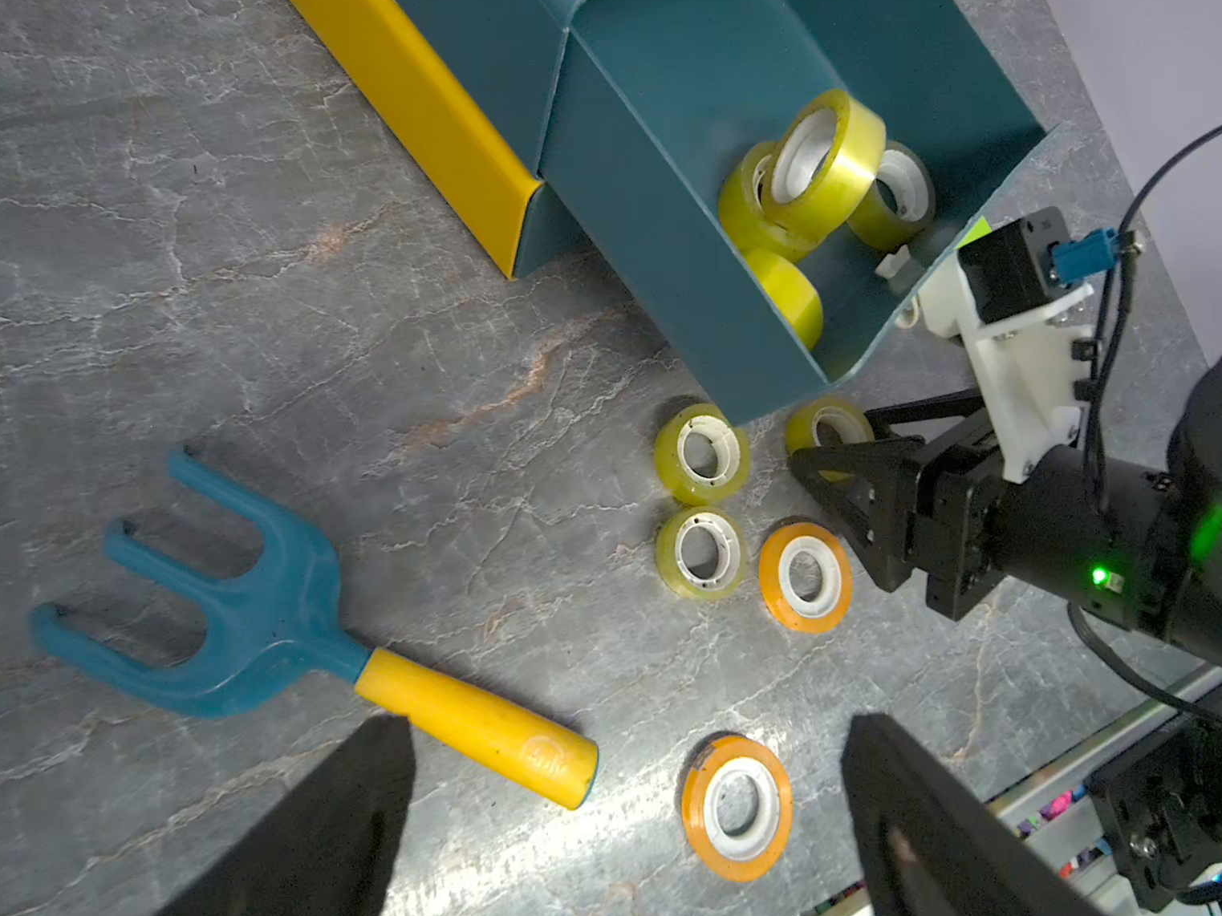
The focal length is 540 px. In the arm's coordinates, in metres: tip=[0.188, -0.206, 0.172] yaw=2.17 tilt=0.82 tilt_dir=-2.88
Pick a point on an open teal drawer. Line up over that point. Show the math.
Open teal drawer: at (635, 212)
Spot straight below the gripper: (497, 665)
Gap right in the image ≈ 0.022 m
Gap up in the image ≈ 0.142 m
Image right, in the arm's axes = (cos(yaw), sin(yaw)) = (cos(2.17), sin(2.17)) = (-0.564, 0.826)
Image up, in the arm's axes = (-sin(yaw), cos(yaw)) = (-0.826, -0.564)
Move = gap right × image right + gap up × image up = 0.022 × (-0.564, 0.826) + 0.142 × (-0.826, -0.564) = (-0.130, -0.062) m
New position = tip + move = (0.188, -0.206) + (-0.130, -0.062) = (0.058, -0.268) m
Distance to move = √((-0.130)² + (-0.062)²) = 0.144 m
Already lined up (within 0.02 m)? 0.144 ≥ 0.02, so no
